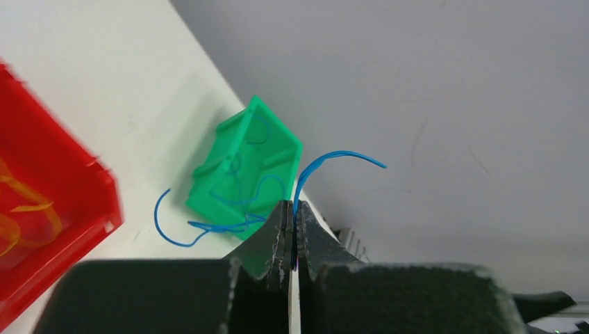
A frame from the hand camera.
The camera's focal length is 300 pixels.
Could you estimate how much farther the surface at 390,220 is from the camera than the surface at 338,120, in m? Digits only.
0.116
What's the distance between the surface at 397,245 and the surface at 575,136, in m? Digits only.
0.411
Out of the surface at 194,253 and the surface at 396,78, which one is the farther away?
surface at 396,78
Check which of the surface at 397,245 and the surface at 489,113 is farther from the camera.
surface at 397,245
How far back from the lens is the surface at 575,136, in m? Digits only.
0.447
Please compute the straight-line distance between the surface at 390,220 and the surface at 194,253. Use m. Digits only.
0.455
